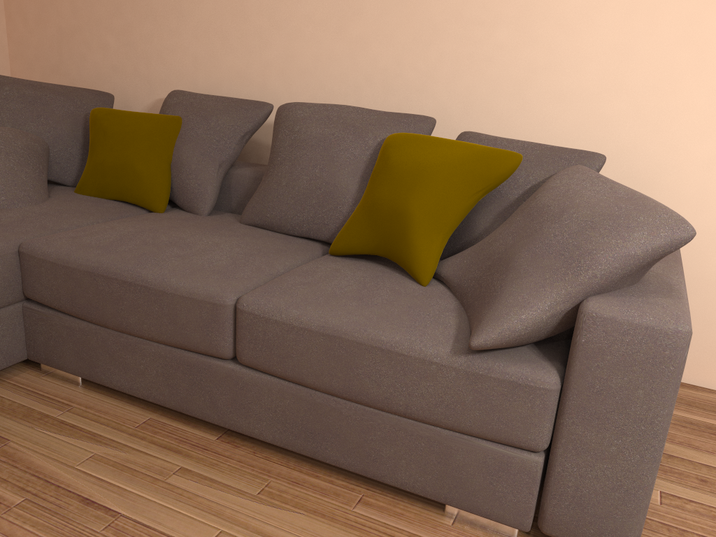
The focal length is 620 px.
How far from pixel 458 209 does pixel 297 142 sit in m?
0.88

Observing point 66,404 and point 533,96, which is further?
point 533,96

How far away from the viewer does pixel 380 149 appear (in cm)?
248

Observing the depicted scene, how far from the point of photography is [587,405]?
1.59 metres

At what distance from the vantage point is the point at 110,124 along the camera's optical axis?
3.06 m

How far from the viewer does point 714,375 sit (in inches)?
110

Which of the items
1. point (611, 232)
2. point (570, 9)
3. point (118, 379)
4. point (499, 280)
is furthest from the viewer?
point (570, 9)

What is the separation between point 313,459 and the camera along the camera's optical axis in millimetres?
2100

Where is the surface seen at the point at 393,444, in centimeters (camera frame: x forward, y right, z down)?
(187, 11, 53)

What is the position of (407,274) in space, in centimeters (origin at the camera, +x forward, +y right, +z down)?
(222, 18, 2)

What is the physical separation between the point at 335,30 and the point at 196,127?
33.9 inches

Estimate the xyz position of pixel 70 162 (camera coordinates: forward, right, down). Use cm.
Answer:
(324, -151, -55)

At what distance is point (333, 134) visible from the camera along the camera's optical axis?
2614 mm

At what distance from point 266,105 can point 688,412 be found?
7.70 ft

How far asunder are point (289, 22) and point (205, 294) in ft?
5.97

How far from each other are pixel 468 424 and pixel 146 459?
42.0 inches

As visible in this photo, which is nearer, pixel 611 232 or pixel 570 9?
pixel 611 232

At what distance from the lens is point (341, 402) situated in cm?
191

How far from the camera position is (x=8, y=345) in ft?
7.95

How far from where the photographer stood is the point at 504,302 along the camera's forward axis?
5.44 feet

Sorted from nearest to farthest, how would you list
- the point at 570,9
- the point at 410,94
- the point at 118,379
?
the point at 118,379, the point at 570,9, the point at 410,94

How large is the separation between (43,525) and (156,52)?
2767 mm

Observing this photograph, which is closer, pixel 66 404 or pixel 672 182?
pixel 66 404
